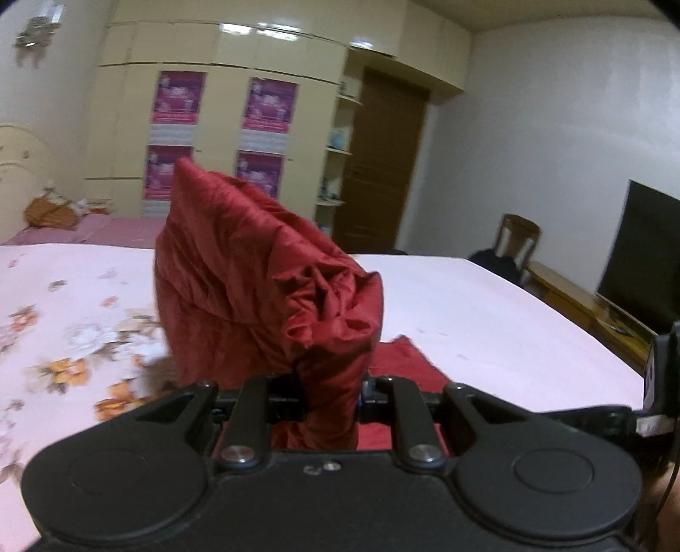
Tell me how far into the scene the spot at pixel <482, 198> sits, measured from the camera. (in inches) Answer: 95.3 in
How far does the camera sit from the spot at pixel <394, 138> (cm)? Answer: 293.8 cm
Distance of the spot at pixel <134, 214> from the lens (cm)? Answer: 216.3 cm
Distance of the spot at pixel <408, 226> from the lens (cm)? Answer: 340.1 cm
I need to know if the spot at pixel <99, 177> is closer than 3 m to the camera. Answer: yes
